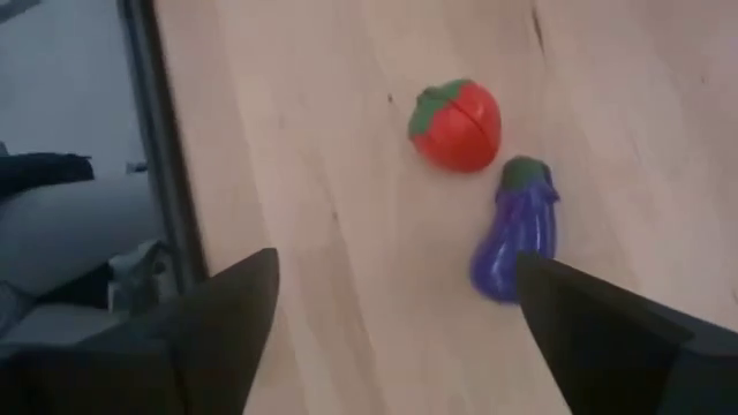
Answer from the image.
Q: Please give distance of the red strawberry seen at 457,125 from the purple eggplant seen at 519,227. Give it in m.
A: 0.054 m
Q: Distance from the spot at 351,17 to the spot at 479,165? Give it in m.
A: 0.120 m
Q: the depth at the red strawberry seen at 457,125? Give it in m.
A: 0.168 m
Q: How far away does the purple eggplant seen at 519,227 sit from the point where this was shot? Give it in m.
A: 0.168 m
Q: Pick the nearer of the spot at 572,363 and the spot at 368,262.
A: The spot at 572,363
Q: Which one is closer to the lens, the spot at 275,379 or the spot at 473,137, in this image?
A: The spot at 473,137
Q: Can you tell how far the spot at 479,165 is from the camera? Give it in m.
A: 0.186 m
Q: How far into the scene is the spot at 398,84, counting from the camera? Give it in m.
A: 0.216 m
